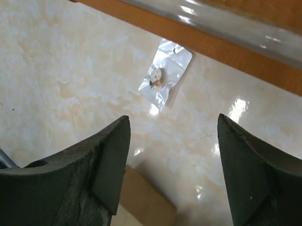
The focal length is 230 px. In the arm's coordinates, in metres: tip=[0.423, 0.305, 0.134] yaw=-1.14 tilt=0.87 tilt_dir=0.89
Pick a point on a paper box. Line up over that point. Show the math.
Paper box: at (148, 202)
Spot straight below the gripper: (222, 96)
Error right in the picture ≈ -0.083 m
Error up in the picture ≈ -0.138 m
Picture right, in the arm's axes = (cos(yaw), sin(yaw)) = (cos(-1.14), sin(-1.14)) = (0.418, -0.909)
Picture up, in the arm's axes = (-sin(yaw), cos(yaw)) = (0.909, 0.418)
Move = error right × picture right + error up × picture up = -0.083 × (0.418, -0.909) + (-0.138) × (0.909, 0.418) = (-0.160, 0.018) m
Goal = tip + move = (0.423, 0.305) + (-0.160, 0.018) = (0.263, 0.323) m
Distance to move = √((-0.160)² + 0.018²) = 0.161 m
Lined up to begin with (within 0.02 m)? 0.161 ≥ 0.02, so no
